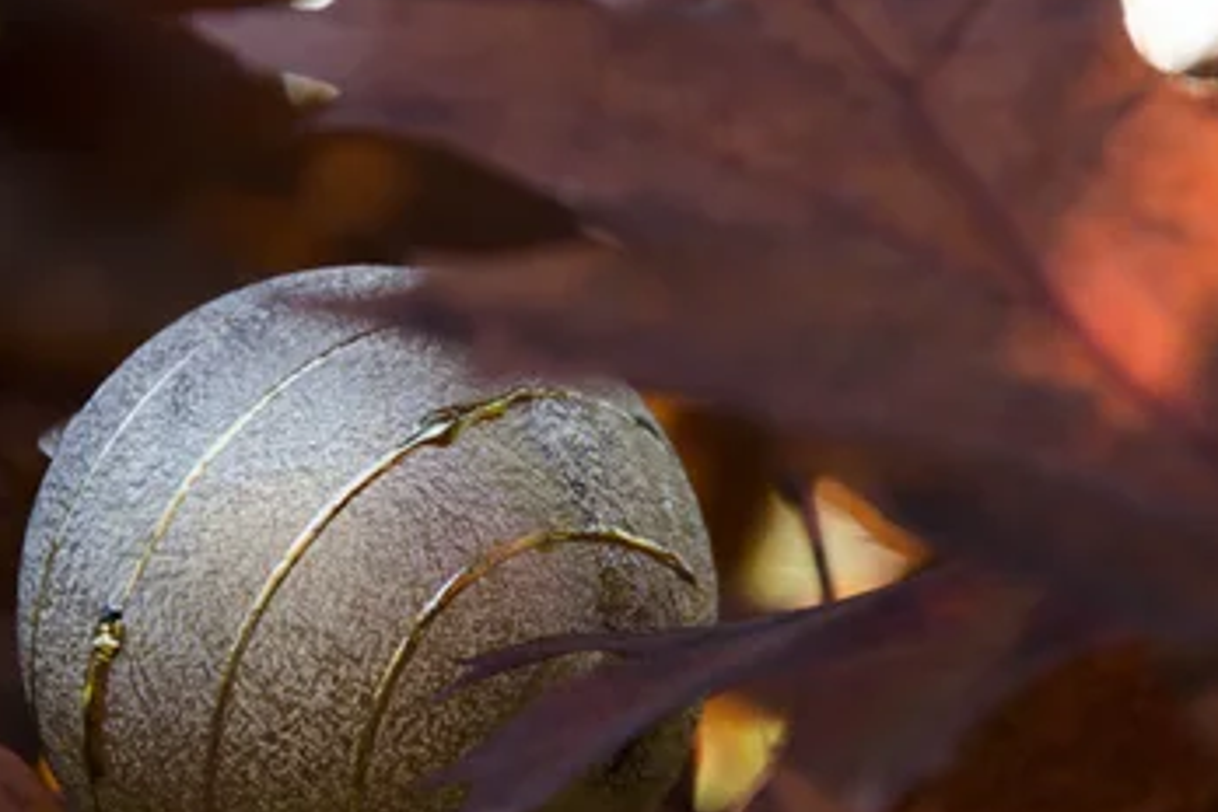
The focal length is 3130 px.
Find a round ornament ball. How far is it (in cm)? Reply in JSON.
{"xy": [341, 596], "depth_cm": 28.3}
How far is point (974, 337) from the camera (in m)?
0.205
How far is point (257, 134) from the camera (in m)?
0.369
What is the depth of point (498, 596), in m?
0.286
